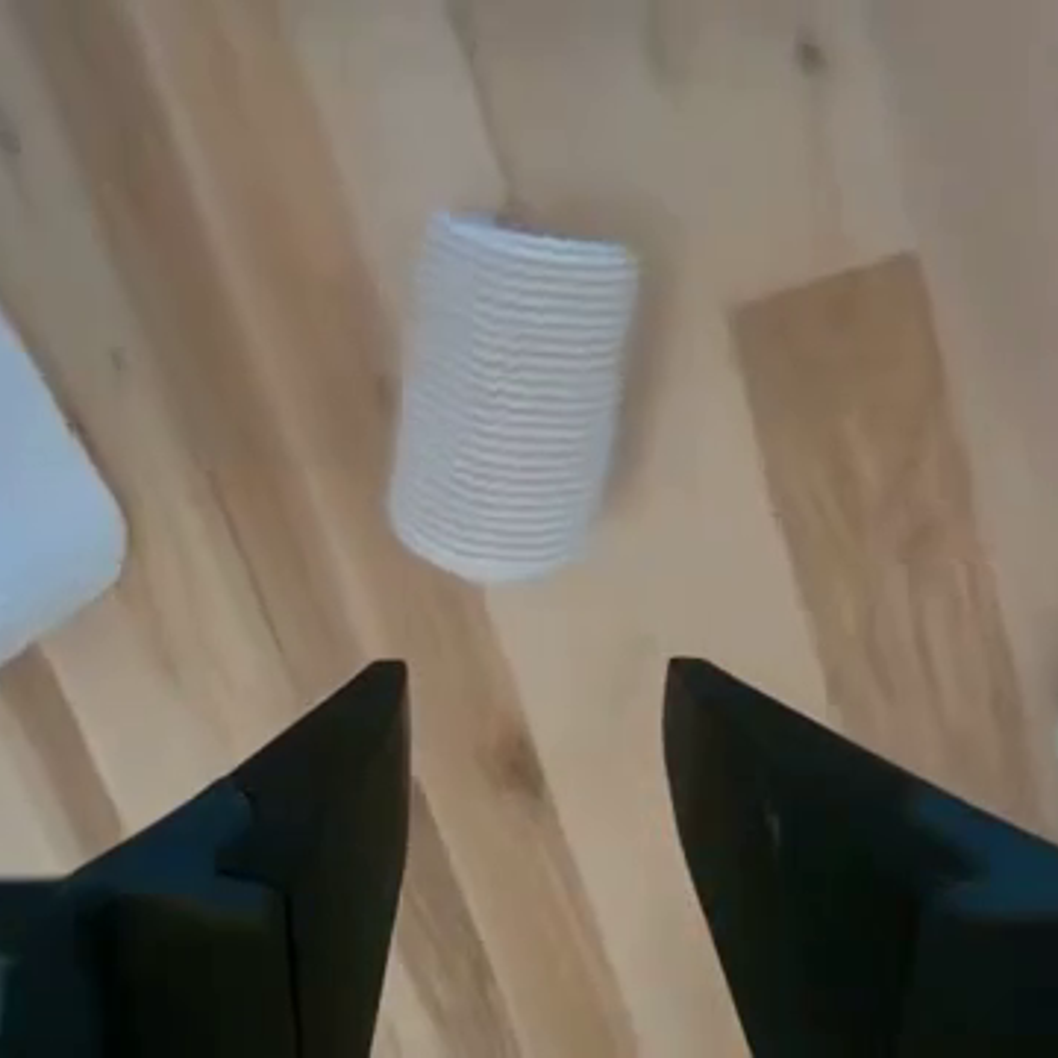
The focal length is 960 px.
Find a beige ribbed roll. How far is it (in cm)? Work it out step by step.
Position in the image: (512, 395)
Opposite edges: (480, 579), (533, 234)
Apparent span = sqrt((533 - 480)^2 + (579 - 234)^2) = 349 px
Physical span: about 8.2 cm
Depth = focal length * physical span / apparent span = 960 * 8.2 / 349 = 22.6 cm
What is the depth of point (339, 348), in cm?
27.6
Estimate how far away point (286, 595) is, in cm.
30.8
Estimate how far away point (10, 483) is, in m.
0.278
